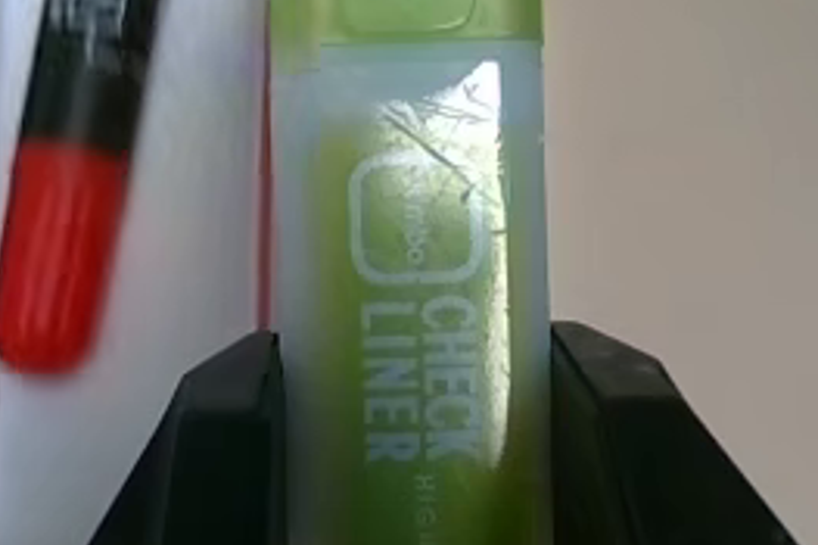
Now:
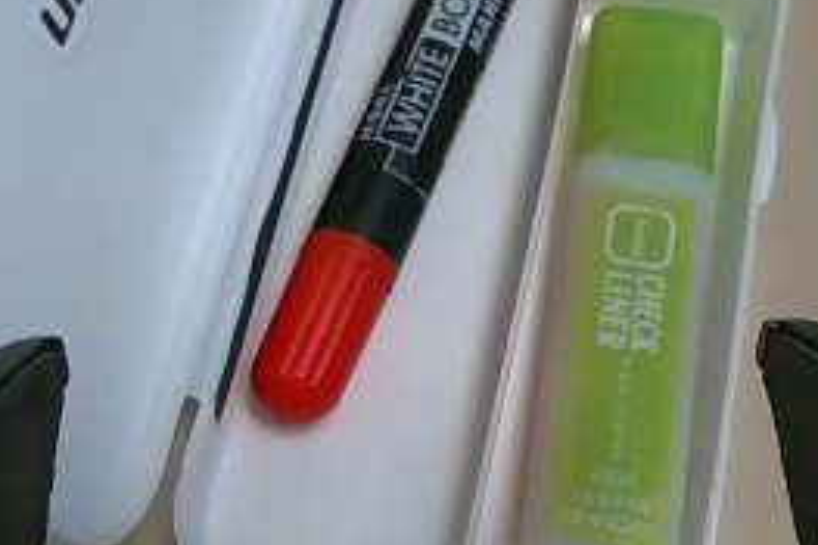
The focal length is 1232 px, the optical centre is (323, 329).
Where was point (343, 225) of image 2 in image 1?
[53, 134]
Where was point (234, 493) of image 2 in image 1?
[6, 468]
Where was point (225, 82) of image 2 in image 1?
out of view
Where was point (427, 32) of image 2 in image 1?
out of view
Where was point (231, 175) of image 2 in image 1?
out of view
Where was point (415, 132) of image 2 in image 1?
out of view
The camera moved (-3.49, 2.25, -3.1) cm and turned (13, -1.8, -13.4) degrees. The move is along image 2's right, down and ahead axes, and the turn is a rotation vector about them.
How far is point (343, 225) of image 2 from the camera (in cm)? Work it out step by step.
In image 1: (53, 134)
Lens distortion: small
With the camera's turn undone = (53, 134) rotated by (-13, 1.8, 13.4) degrees = (116, 362)
Disparity in x = 116 - 343 = -227 px
Pixels from centre = 116 - 323 = -207 px
Depth = (focal length * move right - pixels from centre * move ahead) / disparity = (1232 * (-3.49) - (-207) * (-3.1)) / (-227) = (-4299.68 - 641.7) / (-227) = -4941.38 / (-227) = 21.8 cm
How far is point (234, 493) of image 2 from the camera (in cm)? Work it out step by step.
In image 1: (6, 468)
Lens distortion: small
With the camera's turn undone = (6, 468) rotated by (-13, 1.8, 13.4) degrees = (-25, 681)
Disparity in x = -25 - 234 = -259 px
Pixels from centre = -25 - 323 = -348 px
Depth = (focal length * move right - pixels from centre * move ahead) / disparity = (1232 * (-3.49) - (-348) * (-3.1)) / (-259) = (-4299.68 - 1078.8) / (-259) = -5378.48 / (-259) = 20.8 cm
